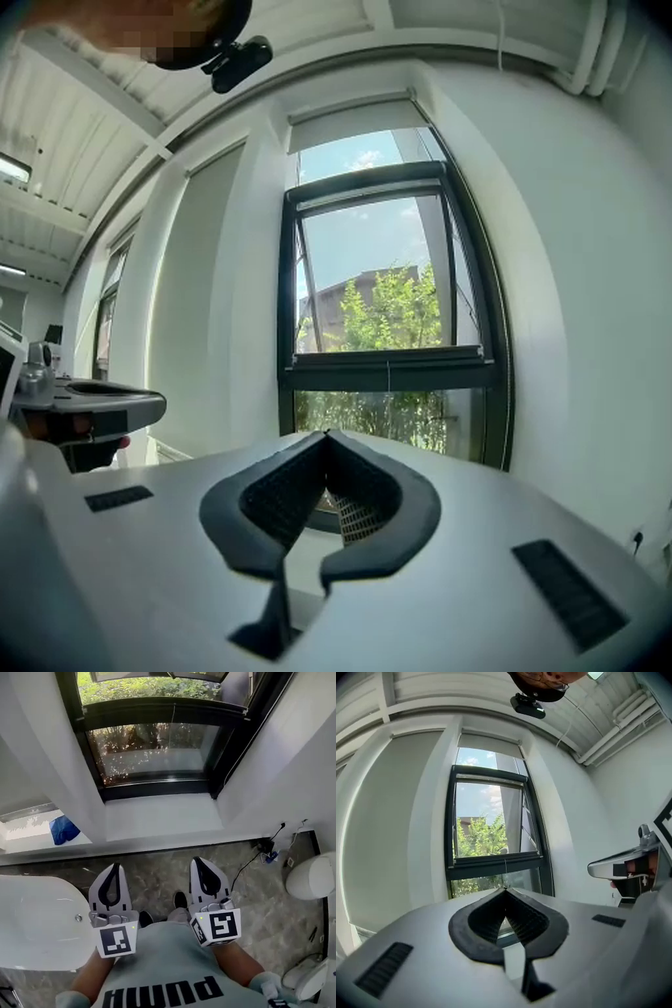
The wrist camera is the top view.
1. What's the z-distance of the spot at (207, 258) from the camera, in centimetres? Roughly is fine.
81 centimetres
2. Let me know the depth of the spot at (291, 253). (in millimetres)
760 millimetres
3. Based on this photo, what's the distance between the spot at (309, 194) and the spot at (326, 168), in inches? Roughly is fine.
14 inches
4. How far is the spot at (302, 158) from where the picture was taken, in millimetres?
1005 millimetres
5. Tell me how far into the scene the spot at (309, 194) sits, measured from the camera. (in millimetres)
781 millimetres
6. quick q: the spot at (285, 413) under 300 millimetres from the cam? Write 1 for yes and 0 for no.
0
